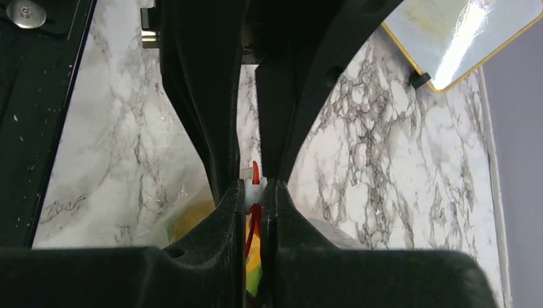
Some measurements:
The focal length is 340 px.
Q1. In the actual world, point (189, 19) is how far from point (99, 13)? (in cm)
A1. 31.4

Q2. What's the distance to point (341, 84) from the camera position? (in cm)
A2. 49.6

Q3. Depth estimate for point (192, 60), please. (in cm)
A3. 10.7

